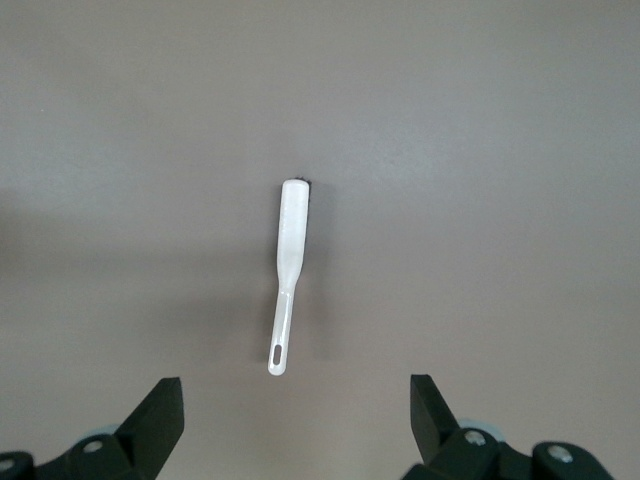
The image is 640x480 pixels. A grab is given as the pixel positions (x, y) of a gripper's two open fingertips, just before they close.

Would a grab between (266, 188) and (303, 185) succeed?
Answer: No

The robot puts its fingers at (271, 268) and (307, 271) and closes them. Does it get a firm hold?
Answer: Yes

